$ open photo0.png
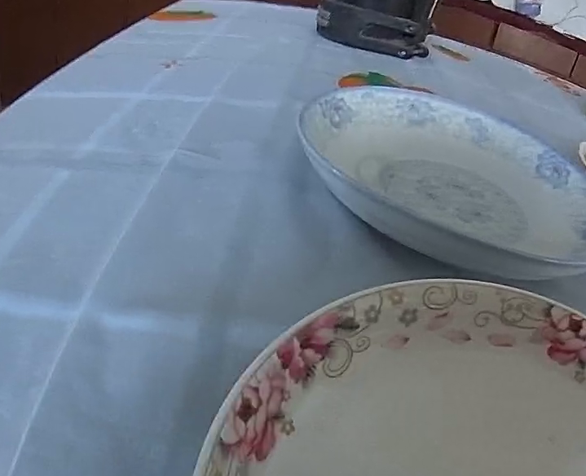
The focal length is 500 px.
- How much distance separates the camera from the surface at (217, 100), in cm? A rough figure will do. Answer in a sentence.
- The distance between the lens and the surface at (217, 100) is 34 centimetres.
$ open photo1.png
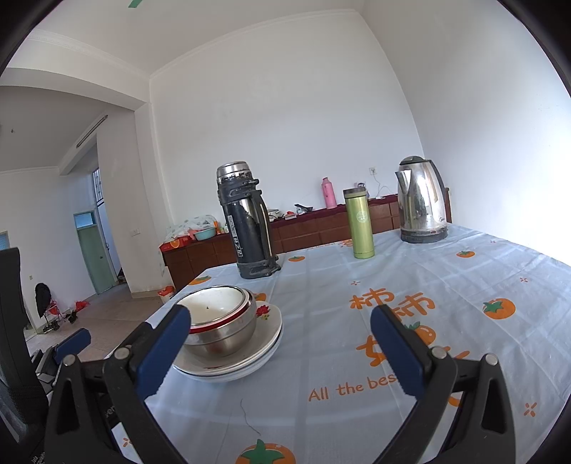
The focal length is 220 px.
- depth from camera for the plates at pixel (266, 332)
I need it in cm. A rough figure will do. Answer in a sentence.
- The distance from the camera to the plates at pixel (266, 332) comes out to 28 centimetres.
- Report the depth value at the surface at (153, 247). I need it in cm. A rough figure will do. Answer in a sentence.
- From where the picture was taken, the surface at (153, 247) is about 310 centimetres away.
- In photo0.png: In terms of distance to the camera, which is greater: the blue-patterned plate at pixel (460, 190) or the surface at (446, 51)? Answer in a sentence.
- Between the blue-patterned plate at pixel (460, 190) and the surface at (446, 51), the greater distance from the camera belongs to the surface at (446, 51).
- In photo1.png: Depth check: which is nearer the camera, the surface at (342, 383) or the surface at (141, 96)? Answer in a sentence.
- Comparing the surface at (342, 383) and the surface at (141, 96), the smaller distance from the camera belongs to the surface at (342, 383).
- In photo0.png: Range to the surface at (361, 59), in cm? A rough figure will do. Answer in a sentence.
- The camera depth at the surface at (361, 59) is 49 centimetres.
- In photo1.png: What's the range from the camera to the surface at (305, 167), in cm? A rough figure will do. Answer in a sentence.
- The distance from the camera to the surface at (305, 167) comes out to 251 centimetres.
